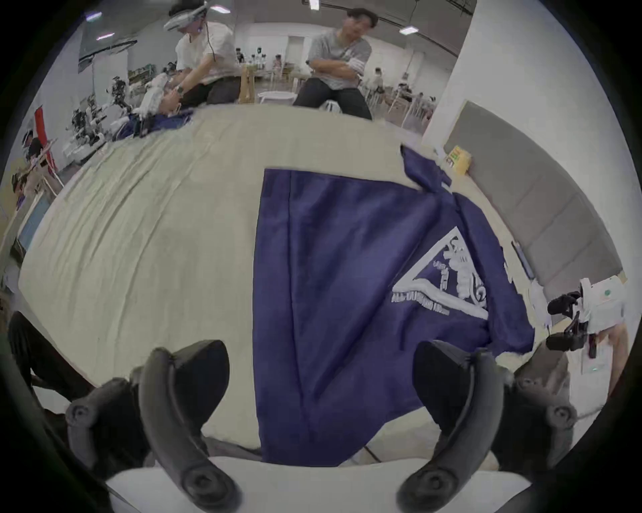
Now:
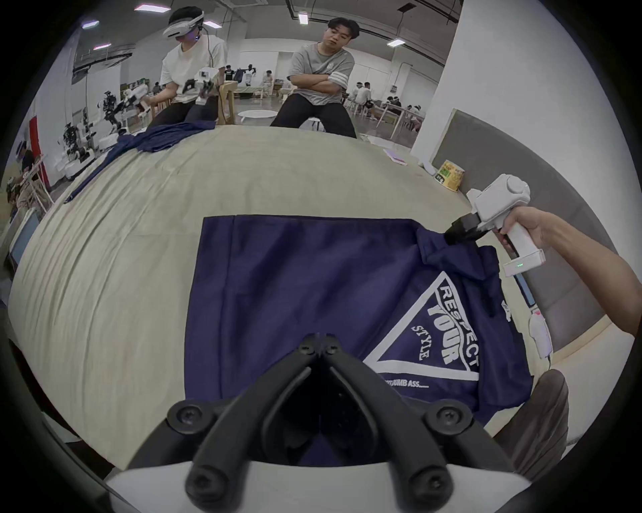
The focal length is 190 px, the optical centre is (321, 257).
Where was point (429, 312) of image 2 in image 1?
[445, 254]
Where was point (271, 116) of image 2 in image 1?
[291, 98]
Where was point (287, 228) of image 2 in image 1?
[333, 182]
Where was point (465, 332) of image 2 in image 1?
[474, 277]
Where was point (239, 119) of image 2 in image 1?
[258, 100]
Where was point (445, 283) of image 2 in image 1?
[457, 237]
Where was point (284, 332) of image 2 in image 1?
[341, 252]
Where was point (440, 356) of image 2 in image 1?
[456, 291]
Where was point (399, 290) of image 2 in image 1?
[421, 236]
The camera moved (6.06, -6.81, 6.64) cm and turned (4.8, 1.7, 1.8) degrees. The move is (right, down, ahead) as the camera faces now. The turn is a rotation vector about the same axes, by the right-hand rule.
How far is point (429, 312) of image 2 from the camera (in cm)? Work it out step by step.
In image 1: (445, 254)
Lens distortion: too large to triangulate
Depth ≈ 25.9 cm
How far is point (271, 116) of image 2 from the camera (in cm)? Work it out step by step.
In image 1: (291, 98)
Lens distortion: too large to triangulate
Depth ≈ 100.2 cm
